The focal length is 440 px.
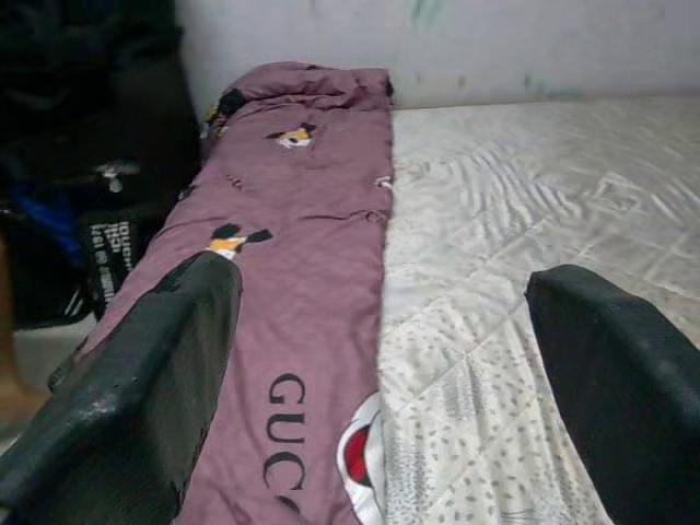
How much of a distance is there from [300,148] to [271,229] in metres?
0.33

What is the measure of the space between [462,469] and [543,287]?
427 millimetres

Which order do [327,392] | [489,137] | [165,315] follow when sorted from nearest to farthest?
[165,315], [327,392], [489,137]

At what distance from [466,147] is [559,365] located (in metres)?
1.04

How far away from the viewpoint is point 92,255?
1059 mm

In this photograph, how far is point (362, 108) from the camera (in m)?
1.20

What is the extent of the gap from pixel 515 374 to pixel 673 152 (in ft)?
2.46

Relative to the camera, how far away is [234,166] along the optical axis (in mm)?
1003

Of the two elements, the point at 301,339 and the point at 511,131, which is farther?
the point at 511,131

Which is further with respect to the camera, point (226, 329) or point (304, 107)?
point (304, 107)

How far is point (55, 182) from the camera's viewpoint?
109.2 centimetres

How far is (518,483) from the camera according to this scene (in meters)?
0.45

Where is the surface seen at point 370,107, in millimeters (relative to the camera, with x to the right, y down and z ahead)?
(54, -404, 1193)

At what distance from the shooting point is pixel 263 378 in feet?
1.76

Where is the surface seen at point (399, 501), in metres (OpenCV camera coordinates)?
(0.049, 0.239, 0.441)

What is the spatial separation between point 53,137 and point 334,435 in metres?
0.97

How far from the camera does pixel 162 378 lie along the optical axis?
0.203 feet

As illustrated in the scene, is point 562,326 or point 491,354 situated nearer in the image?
point 562,326

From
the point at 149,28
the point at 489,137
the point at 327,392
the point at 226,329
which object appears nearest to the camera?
the point at 226,329

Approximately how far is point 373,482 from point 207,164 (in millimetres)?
821

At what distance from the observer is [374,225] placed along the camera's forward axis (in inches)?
31.10

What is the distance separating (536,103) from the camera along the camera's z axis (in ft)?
4.12

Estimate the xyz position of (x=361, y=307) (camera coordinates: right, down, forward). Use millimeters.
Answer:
(16, 67, 611)
